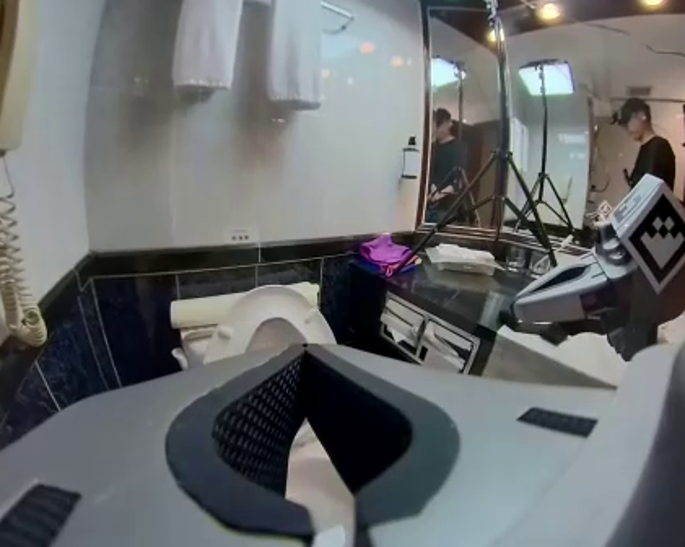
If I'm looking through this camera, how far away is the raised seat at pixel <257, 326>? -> Somewhere near 53.5 centimeters.
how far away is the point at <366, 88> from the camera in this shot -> Somewhere near 70.9 centimeters.
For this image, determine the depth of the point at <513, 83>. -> I'd estimate 96.8 centimeters.
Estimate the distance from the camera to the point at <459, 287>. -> Maybe 76.8 centimeters.
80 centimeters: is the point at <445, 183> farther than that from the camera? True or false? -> True
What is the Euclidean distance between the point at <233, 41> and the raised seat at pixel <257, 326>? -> The distance is about 66.7 centimeters.
